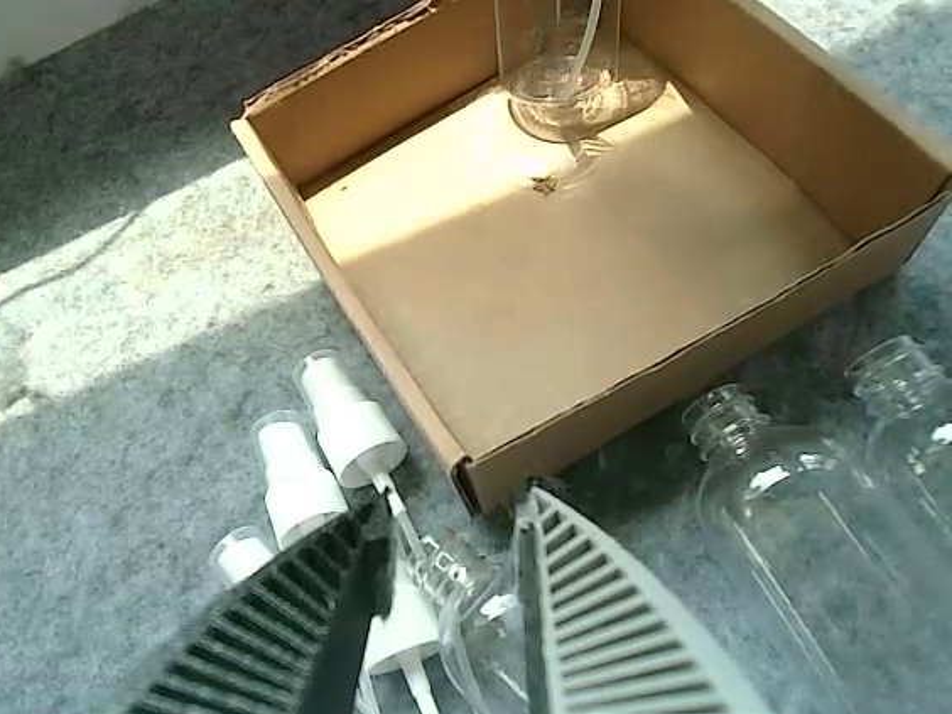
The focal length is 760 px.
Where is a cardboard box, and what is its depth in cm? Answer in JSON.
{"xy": [581, 286], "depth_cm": 24.7}
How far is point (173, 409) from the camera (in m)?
0.263
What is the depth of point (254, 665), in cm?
9.5
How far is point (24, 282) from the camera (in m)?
0.303
